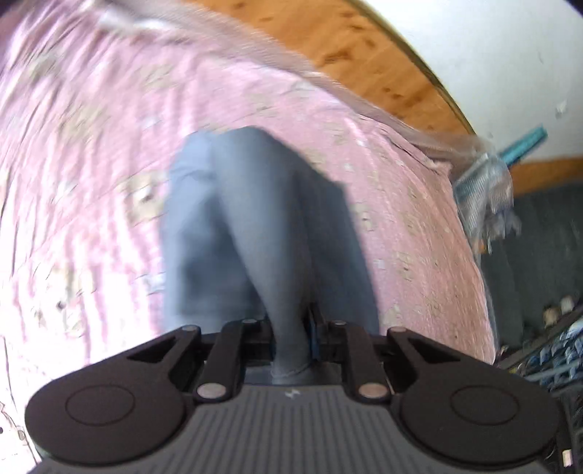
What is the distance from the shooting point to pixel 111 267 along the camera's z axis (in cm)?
16.8

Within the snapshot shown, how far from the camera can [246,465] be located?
0.038m

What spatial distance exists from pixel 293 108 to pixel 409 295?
35.5 cm

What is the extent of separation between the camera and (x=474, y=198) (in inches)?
33.09

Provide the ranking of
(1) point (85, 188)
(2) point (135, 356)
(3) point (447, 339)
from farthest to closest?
(3) point (447, 339), (1) point (85, 188), (2) point (135, 356)

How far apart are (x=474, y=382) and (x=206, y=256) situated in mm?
144

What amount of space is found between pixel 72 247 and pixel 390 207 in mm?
481

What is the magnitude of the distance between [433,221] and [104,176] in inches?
26.01

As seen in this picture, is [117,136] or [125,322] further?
[117,136]

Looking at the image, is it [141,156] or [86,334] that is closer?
[86,334]

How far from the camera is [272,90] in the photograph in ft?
1.270

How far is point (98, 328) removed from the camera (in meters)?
0.148

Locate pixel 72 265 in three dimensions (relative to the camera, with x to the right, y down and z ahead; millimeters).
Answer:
(-158, 11, 149)

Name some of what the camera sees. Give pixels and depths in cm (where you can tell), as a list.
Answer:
- pink bed cover [90, 145]: 18.1 cm
- soft grey cloth garment [254, 218]

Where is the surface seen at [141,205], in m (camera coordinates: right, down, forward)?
(-0.124, -0.037, 0.197)

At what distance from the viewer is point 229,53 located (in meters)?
0.340

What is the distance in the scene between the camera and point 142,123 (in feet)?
0.730

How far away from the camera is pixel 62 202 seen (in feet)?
0.506
